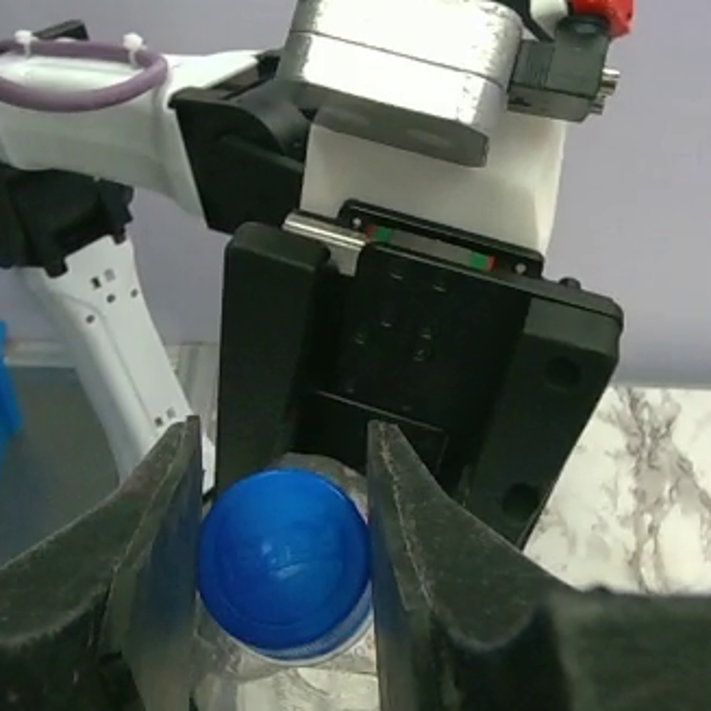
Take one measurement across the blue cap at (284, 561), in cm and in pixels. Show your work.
Real size ≈ 3.0 cm
Endpoints: (284, 470), (284, 657)
Size in pixels = 657 − 470 = 187 px
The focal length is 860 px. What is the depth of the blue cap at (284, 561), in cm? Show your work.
Distance from the camera = focal length × real size ÷ size in pixels = 860 × 3.0 ÷ 187 = 13.8 cm
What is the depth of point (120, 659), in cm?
7.2
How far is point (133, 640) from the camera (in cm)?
7.8
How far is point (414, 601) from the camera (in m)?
0.07
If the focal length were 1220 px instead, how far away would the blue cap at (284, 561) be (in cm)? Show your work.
Distance from the camera = focal length × real size ÷ size in pixels = 1220 × 3.0 ÷ 187 = 19.6 cm
